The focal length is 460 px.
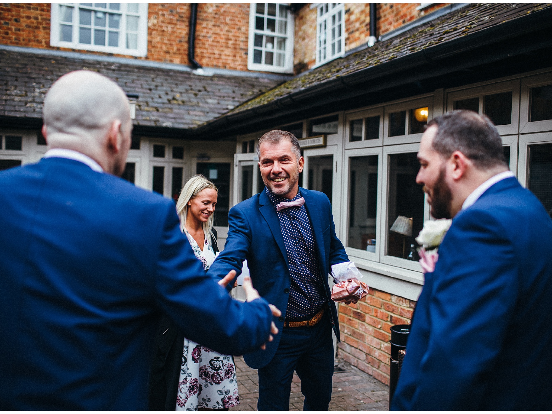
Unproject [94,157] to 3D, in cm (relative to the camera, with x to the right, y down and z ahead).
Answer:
(-56, -16, 145)

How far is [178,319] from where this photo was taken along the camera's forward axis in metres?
1.52

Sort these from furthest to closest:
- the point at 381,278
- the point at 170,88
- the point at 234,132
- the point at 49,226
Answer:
1. the point at 170,88
2. the point at 234,132
3. the point at 381,278
4. the point at 49,226

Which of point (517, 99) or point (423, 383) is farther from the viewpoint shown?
point (517, 99)

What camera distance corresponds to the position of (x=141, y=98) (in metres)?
9.24

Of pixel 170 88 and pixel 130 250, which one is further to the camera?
pixel 170 88

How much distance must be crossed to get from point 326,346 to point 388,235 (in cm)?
233

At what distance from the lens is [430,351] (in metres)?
1.41

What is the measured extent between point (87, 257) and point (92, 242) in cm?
4

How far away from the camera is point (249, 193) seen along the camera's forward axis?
8.22 m

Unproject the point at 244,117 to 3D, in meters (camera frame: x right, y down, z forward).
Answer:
(-0.49, -1.38, 7.20)

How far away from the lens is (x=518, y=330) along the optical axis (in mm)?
1415

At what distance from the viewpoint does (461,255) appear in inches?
55.9

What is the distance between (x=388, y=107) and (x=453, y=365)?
160 inches

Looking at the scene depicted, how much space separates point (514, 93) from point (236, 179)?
5.57 metres

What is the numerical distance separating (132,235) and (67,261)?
0.63 feet

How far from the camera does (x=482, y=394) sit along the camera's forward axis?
1408 mm

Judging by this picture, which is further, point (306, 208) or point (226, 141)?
point (226, 141)

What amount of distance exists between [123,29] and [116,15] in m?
0.32

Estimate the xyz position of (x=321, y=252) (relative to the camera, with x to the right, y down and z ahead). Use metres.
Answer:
(0.30, 0.31, 3.06)

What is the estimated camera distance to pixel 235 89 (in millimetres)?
10304

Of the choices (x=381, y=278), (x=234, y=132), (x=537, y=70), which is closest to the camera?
(x=537, y=70)

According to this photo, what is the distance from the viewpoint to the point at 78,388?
1385mm
